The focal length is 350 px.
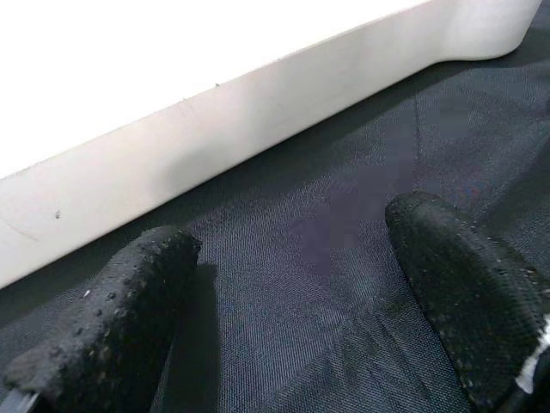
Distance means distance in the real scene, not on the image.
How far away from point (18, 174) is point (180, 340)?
2.20 inches

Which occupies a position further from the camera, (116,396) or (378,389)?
(378,389)

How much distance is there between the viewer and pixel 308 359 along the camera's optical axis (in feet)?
0.298

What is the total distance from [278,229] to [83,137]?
0.214 ft

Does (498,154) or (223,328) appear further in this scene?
(498,154)

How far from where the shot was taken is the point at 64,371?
5.2cm

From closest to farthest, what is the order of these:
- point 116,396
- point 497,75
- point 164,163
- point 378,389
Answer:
point 116,396 → point 378,389 → point 164,163 → point 497,75

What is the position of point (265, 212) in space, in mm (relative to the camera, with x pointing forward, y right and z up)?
(128, -5, -2)

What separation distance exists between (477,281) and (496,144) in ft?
0.324

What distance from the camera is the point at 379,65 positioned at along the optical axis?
0.146 metres

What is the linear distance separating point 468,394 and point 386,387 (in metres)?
0.021

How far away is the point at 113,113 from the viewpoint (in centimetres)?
9.8

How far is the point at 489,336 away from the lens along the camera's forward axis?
0.063 m

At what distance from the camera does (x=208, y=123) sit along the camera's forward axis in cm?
11.2

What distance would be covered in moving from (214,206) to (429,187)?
3.11 inches

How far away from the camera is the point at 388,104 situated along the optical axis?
0.167 meters

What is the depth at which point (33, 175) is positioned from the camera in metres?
0.084

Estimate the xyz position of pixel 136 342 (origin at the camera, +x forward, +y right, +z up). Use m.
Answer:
(0.065, -0.027, -0.025)

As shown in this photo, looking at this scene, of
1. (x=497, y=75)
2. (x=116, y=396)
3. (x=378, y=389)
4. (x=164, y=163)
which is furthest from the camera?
(x=497, y=75)

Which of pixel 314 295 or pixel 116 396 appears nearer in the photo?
pixel 116 396

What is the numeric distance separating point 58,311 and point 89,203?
0.107ft

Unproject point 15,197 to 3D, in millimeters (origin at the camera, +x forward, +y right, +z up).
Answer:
(85, -65, 2)

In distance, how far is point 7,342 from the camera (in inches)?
3.84
